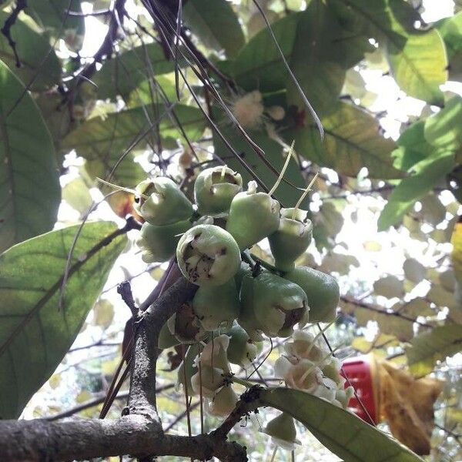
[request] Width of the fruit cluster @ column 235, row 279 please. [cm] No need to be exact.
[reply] 12 centimeters
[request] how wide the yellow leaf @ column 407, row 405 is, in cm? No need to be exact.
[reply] 7 centimeters
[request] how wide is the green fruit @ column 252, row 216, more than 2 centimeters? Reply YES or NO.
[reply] YES
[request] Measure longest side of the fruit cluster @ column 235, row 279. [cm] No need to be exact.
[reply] 19 centimeters
